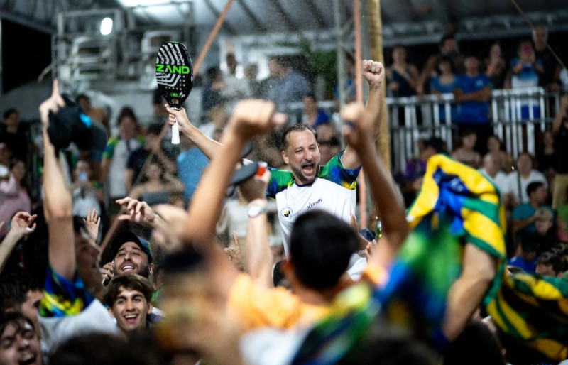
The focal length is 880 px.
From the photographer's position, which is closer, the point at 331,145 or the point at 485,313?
the point at 485,313

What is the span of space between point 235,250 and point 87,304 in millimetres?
2553

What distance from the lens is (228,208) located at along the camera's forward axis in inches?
323

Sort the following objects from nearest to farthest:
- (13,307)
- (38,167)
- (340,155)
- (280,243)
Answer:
(13,307)
(340,155)
(280,243)
(38,167)

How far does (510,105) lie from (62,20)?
6.49 metres

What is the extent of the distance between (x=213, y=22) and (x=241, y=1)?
9.15 feet

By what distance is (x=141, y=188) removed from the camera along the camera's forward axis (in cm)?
838

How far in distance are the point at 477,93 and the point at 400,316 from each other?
28.0 feet

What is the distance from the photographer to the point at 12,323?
3668 mm

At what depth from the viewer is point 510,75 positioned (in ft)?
37.4

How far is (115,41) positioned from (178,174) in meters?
5.52

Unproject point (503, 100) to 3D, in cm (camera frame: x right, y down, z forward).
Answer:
(278, -104, 1109)

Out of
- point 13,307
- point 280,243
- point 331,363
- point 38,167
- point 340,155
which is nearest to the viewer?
point 331,363

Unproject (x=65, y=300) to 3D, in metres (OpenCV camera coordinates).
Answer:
(-0.82, 0.44, 3.29)

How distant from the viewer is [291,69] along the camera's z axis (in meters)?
7.80

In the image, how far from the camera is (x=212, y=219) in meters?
2.68

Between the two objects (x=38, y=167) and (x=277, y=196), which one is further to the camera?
(x=38, y=167)

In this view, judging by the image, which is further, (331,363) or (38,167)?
(38,167)

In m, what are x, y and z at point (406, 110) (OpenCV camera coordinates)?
(1.57, -0.92, 11.23)

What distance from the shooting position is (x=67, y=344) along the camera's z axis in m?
2.45

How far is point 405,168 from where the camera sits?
10.9 m

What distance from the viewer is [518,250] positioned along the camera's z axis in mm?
8766

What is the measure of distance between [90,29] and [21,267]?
283 inches
